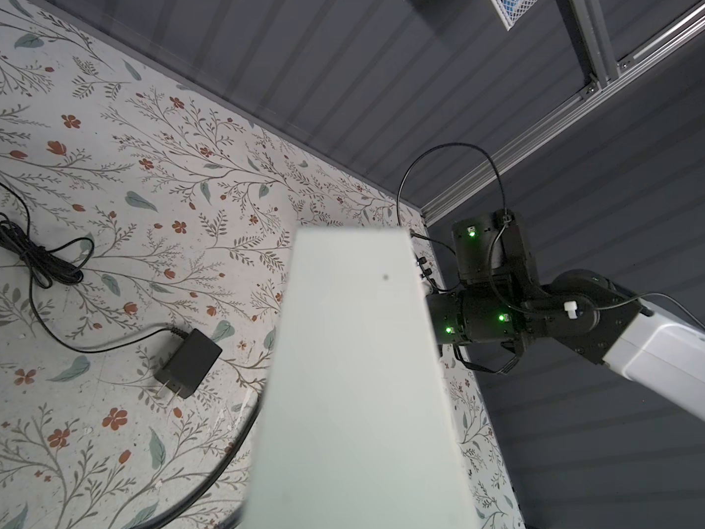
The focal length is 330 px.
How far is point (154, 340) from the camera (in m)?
0.318
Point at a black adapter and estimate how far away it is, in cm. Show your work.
Location: (182, 375)
Edge pixels: (174, 352), (205, 376)
Size in the image = √((205 - 174)² + (376 - 352)²) = 39 px
Actual size ≈ 3.5 cm
Depth = focal length × actual size / size in the image = 330 × 3.5 / 39 = 29.6 cm
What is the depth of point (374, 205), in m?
0.736
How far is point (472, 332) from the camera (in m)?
0.356
